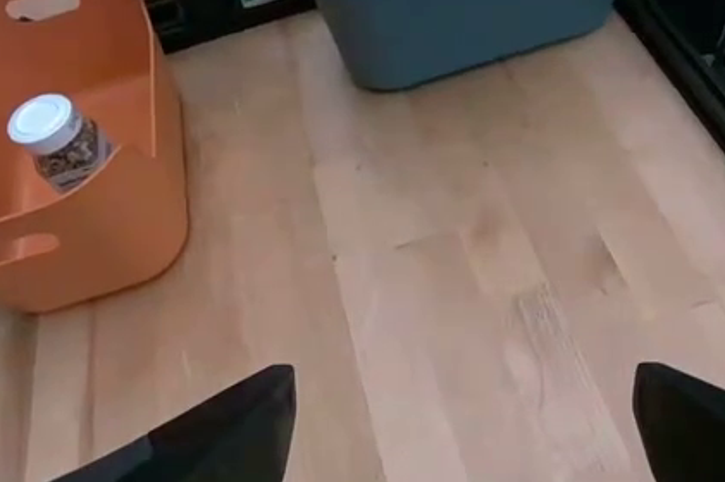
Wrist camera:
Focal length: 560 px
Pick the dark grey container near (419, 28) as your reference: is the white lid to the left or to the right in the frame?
left
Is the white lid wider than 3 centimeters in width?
Yep.
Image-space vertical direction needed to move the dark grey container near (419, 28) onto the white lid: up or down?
down
